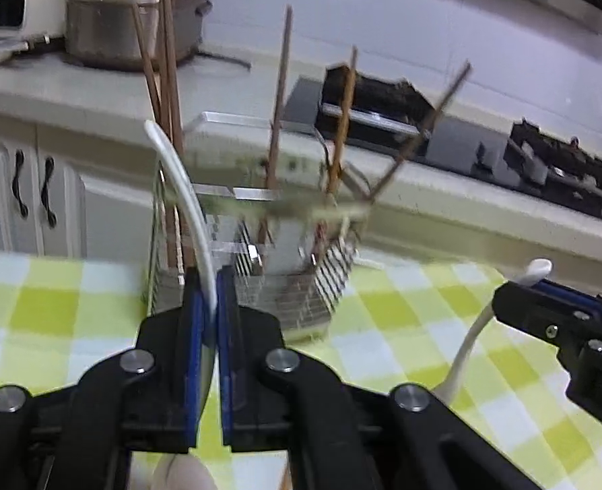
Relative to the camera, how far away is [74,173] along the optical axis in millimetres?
571

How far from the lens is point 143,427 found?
0.223 ft

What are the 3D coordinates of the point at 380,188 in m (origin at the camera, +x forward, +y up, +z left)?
(0.294, 0.039, -0.057)

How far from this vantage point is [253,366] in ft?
0.280

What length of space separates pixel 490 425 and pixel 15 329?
16.49 inches

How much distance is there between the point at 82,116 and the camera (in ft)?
1.613

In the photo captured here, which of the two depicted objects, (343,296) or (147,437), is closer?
(147,437)

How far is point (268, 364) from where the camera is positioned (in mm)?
82

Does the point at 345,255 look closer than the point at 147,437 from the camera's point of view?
No

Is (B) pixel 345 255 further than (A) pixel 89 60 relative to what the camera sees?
No

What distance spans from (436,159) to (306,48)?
556 millimetres

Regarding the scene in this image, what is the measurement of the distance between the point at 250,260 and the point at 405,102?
1.717 feet

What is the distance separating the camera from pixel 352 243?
31.3cm

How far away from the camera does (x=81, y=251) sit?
651 mm

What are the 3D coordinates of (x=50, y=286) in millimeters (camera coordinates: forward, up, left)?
(333, -45, 226)

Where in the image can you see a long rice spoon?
[186,200]

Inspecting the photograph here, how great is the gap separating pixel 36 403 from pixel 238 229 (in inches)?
7.93

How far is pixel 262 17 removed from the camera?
36.80 inches
